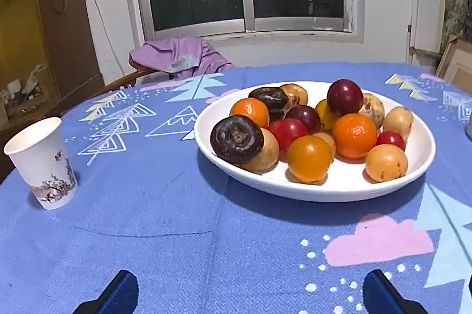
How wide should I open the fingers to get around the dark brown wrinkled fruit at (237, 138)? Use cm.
Around 4.2 centimetres across.
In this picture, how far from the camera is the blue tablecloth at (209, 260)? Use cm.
19.0 centimetres from the camera.
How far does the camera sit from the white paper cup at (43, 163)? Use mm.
Maybe 215 millimetres.
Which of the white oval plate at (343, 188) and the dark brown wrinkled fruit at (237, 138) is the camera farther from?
My answer is the dark brown wrinkled fruit.
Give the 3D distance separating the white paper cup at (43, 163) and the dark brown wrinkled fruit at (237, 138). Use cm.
Roughly 19.4 centimetres.
